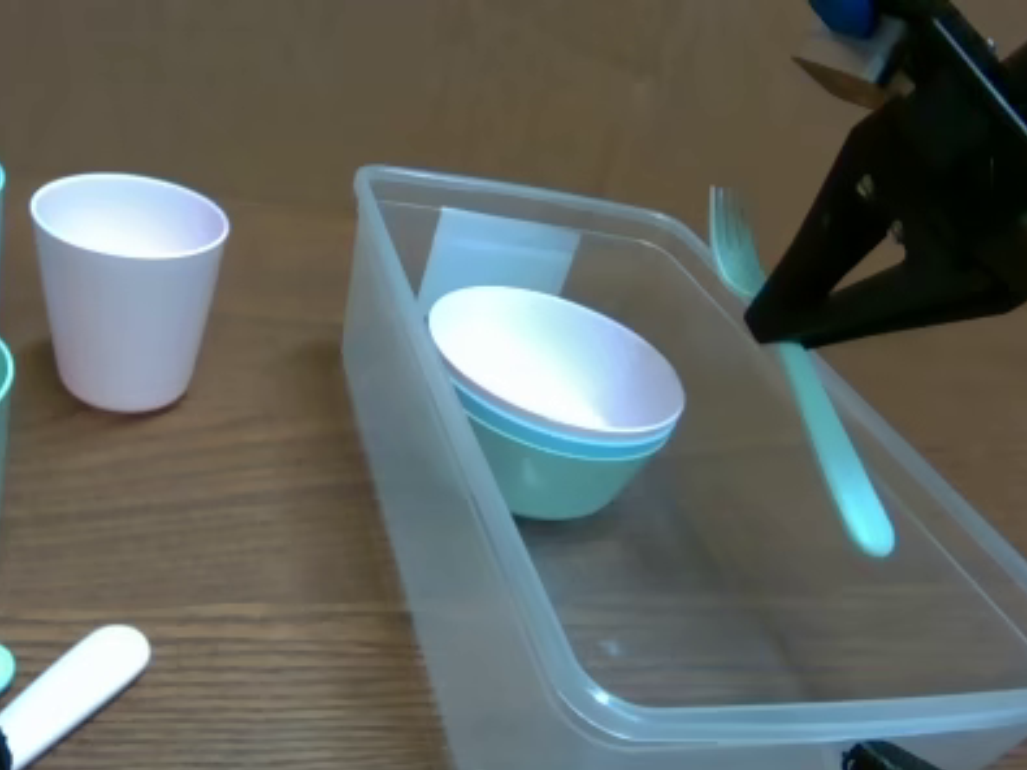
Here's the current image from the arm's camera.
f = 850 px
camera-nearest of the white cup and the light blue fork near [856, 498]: light blue fork
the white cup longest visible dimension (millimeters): 102
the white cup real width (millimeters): 64
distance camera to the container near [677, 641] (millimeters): 351
